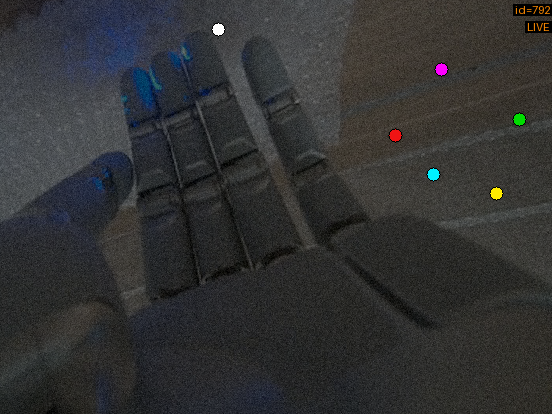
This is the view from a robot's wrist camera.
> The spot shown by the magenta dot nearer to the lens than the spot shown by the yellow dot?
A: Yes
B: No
A
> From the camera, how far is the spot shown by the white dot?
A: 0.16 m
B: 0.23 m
A
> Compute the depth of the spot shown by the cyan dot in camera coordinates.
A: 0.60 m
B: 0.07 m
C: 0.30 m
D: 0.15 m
A
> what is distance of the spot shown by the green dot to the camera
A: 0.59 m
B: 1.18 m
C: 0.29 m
A
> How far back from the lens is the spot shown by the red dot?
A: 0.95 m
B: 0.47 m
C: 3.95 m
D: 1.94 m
B
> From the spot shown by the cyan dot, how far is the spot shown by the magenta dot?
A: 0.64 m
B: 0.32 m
B
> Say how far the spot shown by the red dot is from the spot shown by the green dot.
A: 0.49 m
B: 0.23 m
B
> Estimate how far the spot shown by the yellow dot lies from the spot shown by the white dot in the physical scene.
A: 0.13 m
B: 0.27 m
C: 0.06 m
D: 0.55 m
D
